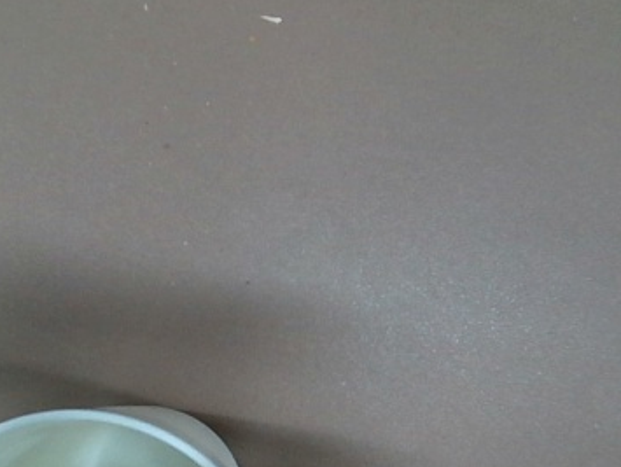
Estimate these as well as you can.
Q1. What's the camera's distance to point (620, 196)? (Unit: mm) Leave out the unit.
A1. 217

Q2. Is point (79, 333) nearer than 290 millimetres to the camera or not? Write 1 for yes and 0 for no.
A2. 1

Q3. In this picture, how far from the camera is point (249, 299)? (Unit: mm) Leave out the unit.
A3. 207

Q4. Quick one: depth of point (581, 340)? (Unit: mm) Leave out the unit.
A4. 211

